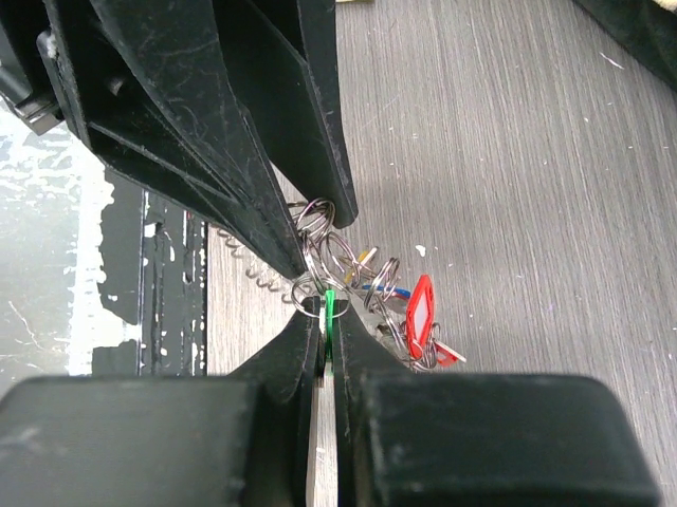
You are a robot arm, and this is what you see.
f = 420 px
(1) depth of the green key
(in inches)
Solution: Around 5.0 inches
